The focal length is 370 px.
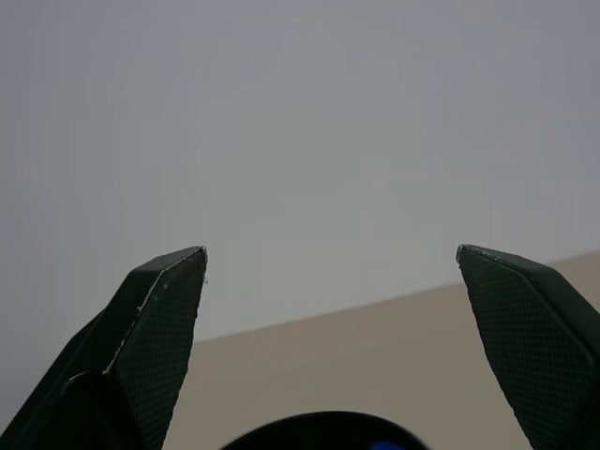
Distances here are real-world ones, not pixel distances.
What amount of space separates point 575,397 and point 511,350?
0.059 ft

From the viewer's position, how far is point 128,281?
0.07 meters

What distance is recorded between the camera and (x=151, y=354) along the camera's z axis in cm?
6.7

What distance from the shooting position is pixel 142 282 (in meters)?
0.07

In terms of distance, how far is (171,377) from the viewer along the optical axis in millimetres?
76

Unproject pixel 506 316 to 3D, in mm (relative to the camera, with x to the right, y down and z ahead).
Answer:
(45, 20, 80)

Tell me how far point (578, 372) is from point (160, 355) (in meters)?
0.07

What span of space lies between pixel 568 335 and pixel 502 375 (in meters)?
0.03

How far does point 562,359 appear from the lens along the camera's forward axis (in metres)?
0.06

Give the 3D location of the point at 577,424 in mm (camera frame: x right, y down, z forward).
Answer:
(46, 33, 61)

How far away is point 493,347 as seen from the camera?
0.09 meters

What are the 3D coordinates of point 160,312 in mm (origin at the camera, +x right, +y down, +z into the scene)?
(-27, 17, 71)

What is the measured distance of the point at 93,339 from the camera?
0.198 ft

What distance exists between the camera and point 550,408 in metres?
0.07

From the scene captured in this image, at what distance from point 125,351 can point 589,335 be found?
0.07 meters

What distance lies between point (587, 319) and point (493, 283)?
2.3 centimetres

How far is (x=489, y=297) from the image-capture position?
0.285 feet
